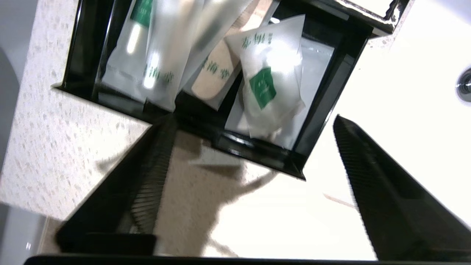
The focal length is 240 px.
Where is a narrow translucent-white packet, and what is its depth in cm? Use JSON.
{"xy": [265, 46], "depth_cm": 18.5}
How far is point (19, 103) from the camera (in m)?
0.231
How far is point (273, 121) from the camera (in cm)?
20.9
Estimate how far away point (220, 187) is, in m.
0.258
